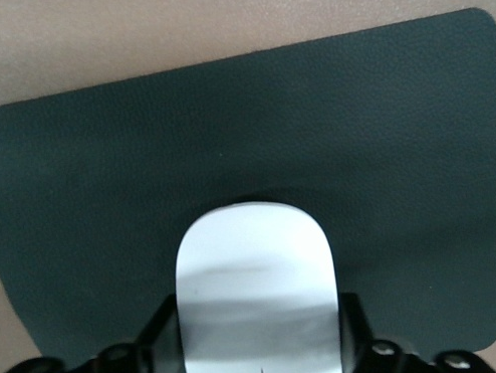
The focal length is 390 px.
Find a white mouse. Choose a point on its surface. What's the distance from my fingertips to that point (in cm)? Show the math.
Where the fingertips would meet: pixel (263, 310), depth ≈ 16.4 cm
White mouse: pixel (257, 297), depth ≈ 14.4 cm
Forward = object depth - fingertip depth = 14.4 - 16.4 = -2.0 cm
Right of the fingertips ≈ -0.1 cm
Down from the fingertips ≈ -1.3 cm
Distance = sqrt(forward^2 + right^2 + down^2) = sqrt((-2.0)^2 + (-0.1)^2 + (-1.3)^2) = 2.4 cm
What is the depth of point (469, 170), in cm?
16.0
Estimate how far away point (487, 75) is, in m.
0.148
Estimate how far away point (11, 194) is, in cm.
14.4
